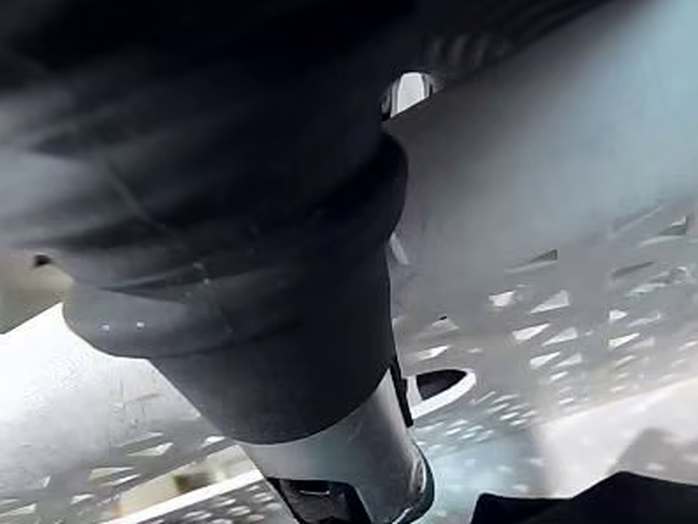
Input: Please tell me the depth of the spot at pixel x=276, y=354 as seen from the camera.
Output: 6.1 centimetres.
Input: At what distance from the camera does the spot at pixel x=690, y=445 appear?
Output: 21.6 centimetres.
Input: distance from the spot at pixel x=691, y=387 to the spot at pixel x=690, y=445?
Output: 2.6 centimetres.
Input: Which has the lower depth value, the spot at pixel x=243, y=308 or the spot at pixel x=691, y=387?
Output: The spot at pixel x=243, y=308.
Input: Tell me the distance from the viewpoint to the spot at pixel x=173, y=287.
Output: 5.7 centimetres.
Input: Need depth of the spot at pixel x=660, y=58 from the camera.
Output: 6.3 centimetres.
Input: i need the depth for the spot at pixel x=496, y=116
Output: 6.9 centimetres.
